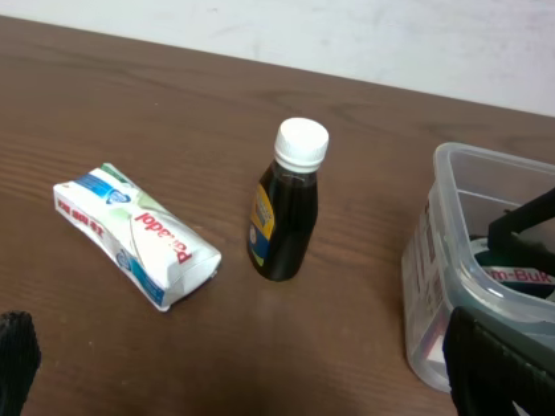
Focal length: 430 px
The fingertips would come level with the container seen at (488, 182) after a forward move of 19 cm.
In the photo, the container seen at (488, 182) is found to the right of the gripper.
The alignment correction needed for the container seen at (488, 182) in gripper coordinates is 17 cm right and 6 cm down.
